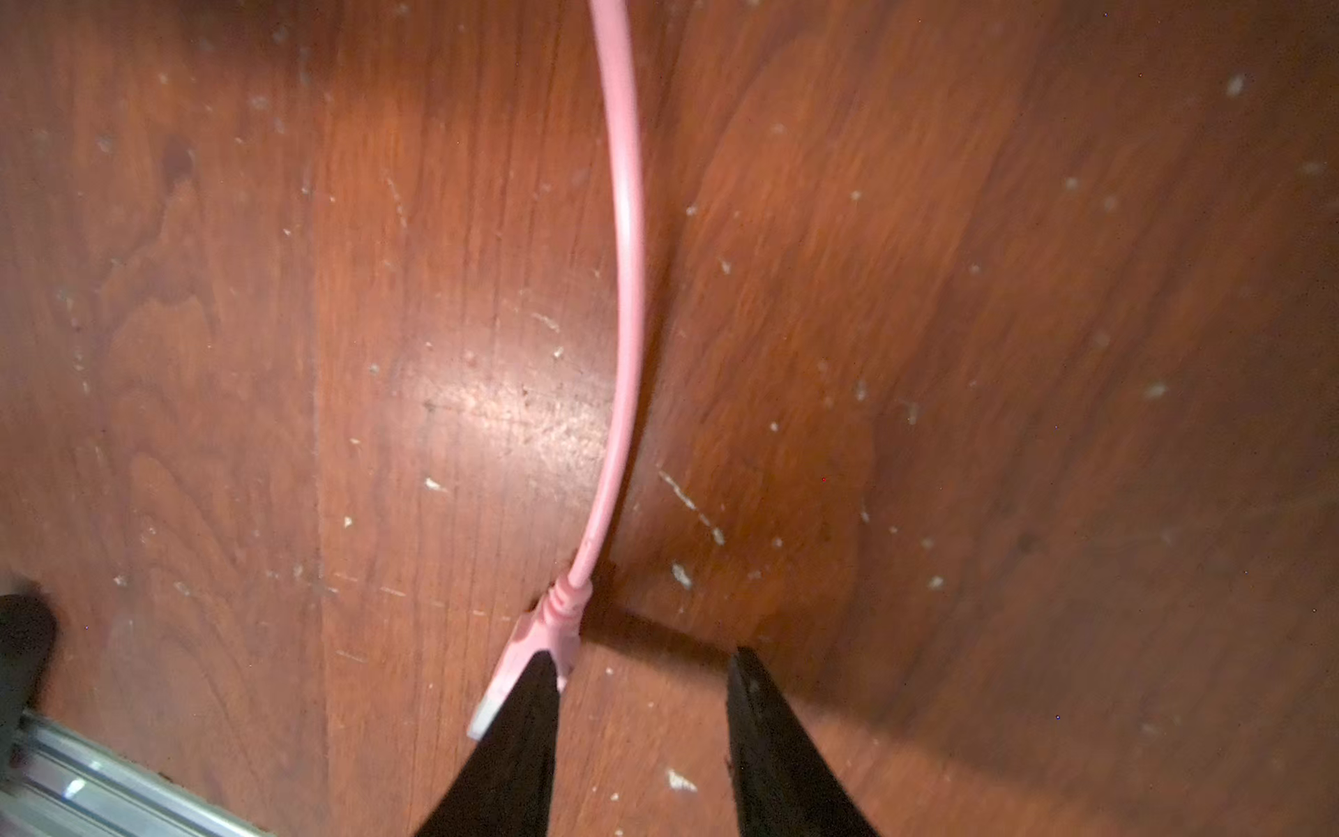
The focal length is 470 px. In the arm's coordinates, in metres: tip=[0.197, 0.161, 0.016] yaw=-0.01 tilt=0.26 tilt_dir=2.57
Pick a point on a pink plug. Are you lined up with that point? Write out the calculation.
Pink plug: at (546, 629)
Spot straight below the gripper: (645, 639)
Error right in the picture ≈ -0.021 m
Error up in the picture ≈ 0.003 m
Picture right, in the arm's axes = (cos(yaw), sin(yaw)) = (cos(-0.01), sin(-0.01)) = (1.000, -0.010)
Picture up, in the arm's axes = (-sin(yaw), cos(yaw)) = (0.010, 1.000)
Move = error right × picture right + error up × picture up = -0.021 × (1.000, -0.010) + 0.003 × (0.010, 1.000) = (-0.021, 0.003) m
New position = tip + move = (0.197, 0.161) + (-0.021, 0.003) = (0.176, 0.164) m
Length of the move = √((-0.021)² + 0.003²) = 0.021 m
Lined up (within 0.02 m)? 0.021 ≥ 0.02, so no
